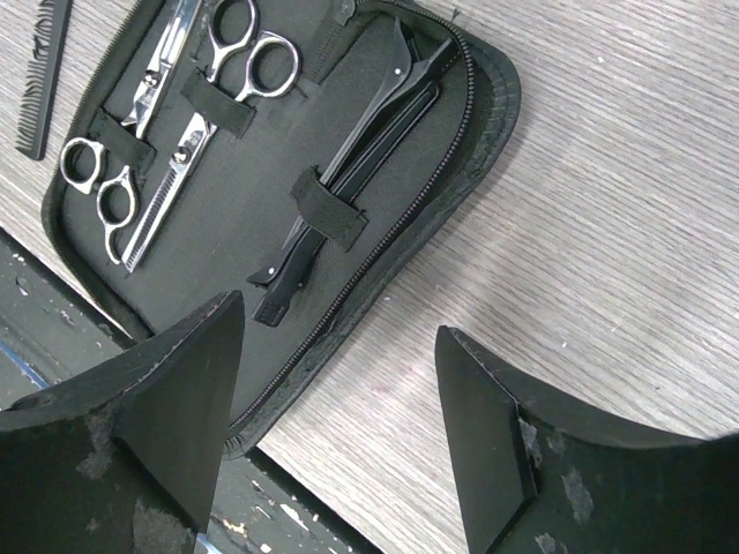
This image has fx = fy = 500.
Which is closer to the camera if you compare pixel (367,32) and pixel (507,406)?
=> pixel (507,406)
Taking depth into account, what's the distance between pixel (6,32) and pixel (139,32)? Measure in millimeters. Leave out the unit.
=> 111
Which has the larger depth value, pixel (7,504) or pixel (210,103)?
=> pixel (210,103)
Depth to pixel (139,32), please. Measure in millimeters. Leave out the unit.
=> 247
How much distance separates the camera from pixel (6,32)? Measure in millimeters. Leave out the unit.
=> 286
Give me the range from the camera to pixel (296,524). Measure in millimeters. Leave out the unit.
=> 257
